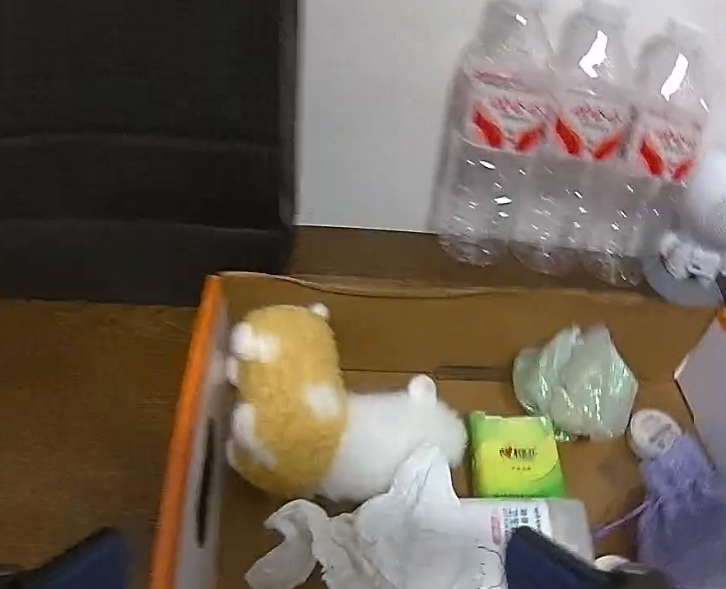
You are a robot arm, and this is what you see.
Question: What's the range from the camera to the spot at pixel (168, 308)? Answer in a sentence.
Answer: The distance from the camera to the spot at pixel (168, 308) comes out to 41.4 cm.

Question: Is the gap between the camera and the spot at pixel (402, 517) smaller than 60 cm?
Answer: yes

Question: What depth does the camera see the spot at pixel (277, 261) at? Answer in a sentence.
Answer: The spot at pixel (277, 261) lies at roughly 40.3 cm from the camera.

